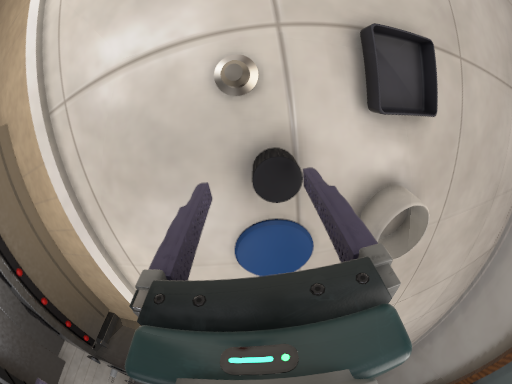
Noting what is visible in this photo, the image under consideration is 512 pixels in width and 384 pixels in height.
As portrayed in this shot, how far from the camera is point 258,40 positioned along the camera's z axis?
0.157 metres

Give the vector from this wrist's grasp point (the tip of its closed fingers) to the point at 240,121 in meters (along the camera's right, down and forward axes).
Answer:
(-0.017, -0.067, 0.029)

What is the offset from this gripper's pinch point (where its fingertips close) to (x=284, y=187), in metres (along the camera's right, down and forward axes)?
(0.028, 0.002, 0.027)

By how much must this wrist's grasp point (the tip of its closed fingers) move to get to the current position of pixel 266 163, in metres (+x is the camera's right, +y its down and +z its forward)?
(0.009, -0.020, 0.015)

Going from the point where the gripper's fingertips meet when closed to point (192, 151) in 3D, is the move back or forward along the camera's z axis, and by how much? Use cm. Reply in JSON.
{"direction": "forward", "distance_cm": 4.3}

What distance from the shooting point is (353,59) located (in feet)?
0.532

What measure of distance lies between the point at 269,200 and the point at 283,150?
5.5 centimetres

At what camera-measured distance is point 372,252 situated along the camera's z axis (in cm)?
7.0

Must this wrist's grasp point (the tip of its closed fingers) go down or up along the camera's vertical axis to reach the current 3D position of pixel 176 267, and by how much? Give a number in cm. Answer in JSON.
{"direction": "down", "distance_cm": 4.3}

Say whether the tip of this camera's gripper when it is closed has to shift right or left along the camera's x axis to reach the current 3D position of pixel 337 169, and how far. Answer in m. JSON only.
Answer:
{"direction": "right", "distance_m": 0.097}

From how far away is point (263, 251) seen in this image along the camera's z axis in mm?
268

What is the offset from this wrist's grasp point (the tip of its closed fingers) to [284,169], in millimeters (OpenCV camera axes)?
(27, -15, 18)

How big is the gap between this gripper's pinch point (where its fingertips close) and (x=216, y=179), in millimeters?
75

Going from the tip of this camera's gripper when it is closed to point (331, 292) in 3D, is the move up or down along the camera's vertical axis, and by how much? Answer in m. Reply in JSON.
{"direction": "down", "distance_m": 0.037}

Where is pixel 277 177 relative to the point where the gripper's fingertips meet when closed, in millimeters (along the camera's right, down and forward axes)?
(20, -7, 22)

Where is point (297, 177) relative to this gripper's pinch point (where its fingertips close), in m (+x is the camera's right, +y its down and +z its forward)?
(0.040, -0.007, 0.022)

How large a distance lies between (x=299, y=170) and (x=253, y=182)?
4.6cm

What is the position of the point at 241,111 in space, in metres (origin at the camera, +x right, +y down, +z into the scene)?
(-0.015, -0.083, 0.192)

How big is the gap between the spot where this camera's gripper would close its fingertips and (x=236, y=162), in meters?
0.060

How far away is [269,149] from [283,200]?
5.6cm
